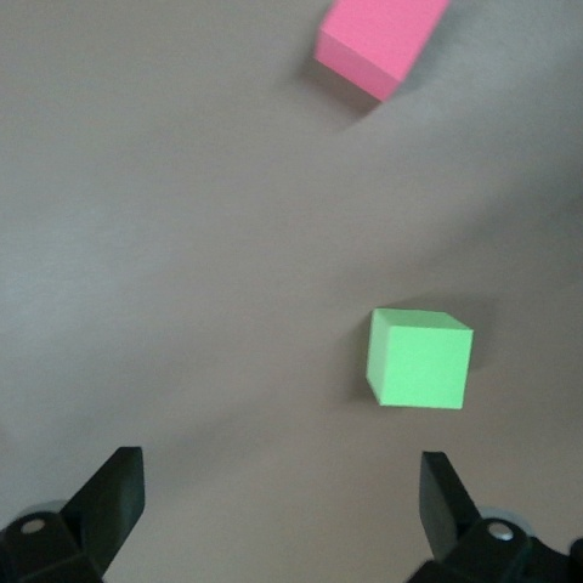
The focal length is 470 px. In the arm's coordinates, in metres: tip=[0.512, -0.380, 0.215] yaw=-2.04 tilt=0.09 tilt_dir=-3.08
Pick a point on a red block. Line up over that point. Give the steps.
Red block: at (380, 43)
Going straight down, the gripper lands at: (286, 328)
Gap right in the image ≈ 0.063 m
Gap up in the image ≈ 0.196 m
Image right, in the arm's axes = (cos(yaw), sin(yaw)) = (cos(-2.04), sin(-2.04)) = (-0.452, -0.892)
Image up, in the arm's axes = (-sin(yaw), cos(yaw)) = (0.892, -0.452)
Move = gap right * image right + gap up * image up = 0.063 * (-0.452, -0.892) + 0.196 * (0.892, -0.452) = (0.146, -0.145) m
Target = tip + move = (0.512, -0.380) + (0.146, -0.145) = (0.658, -0.525) m
Distance to move = sqrt(0.146^2 + (-0.145)^2) = 0.206 m
Lined up before the move (within 0.02 m)? 0.206 >= 0.02, so no
